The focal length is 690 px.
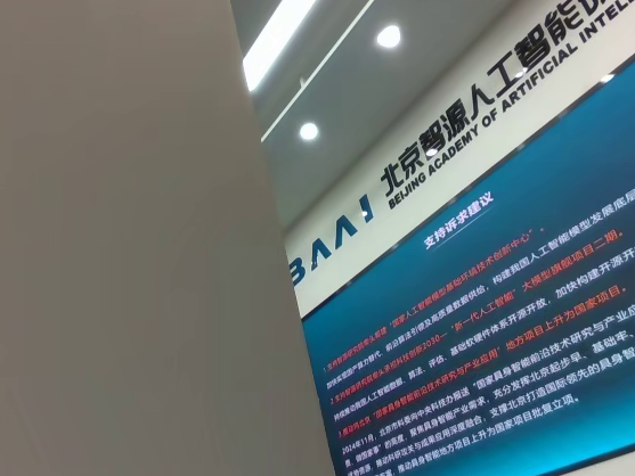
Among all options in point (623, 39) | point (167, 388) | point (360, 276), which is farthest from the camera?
point (360, 276)

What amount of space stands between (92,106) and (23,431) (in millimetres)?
296

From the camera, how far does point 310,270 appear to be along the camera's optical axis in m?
7.622

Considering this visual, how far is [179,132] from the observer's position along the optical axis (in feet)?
2.288

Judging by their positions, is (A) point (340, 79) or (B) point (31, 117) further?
(A) point (340, 79)

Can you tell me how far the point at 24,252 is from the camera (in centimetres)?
54.0

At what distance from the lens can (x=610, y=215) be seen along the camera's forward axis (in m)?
4.873

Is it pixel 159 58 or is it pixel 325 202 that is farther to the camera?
pixel 325 202

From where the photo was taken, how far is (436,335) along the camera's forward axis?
243.97 inches

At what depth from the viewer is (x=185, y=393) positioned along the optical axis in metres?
0.587

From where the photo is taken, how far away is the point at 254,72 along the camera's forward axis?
551.0 centimetres

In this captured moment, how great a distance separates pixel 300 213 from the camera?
25.781ft

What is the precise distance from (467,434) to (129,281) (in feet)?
18.556

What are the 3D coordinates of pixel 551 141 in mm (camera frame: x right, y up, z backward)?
(1805, 746, -5373)

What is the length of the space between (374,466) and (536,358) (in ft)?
6.896

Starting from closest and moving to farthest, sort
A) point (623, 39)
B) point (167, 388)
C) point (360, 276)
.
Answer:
point (167, 388)
point (623, 39)
point (360, 276)

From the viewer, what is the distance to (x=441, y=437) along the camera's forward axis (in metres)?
6.045

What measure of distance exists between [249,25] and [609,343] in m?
3.457

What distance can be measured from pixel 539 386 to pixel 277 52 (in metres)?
3.266

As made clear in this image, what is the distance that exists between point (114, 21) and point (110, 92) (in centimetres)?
8.7

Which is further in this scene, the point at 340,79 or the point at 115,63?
the point at 340,79

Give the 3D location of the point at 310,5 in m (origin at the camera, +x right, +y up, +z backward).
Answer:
(-0.050, 1.709, -5.055)

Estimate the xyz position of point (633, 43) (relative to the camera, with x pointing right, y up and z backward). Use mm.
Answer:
(2206, 1361, -4874)
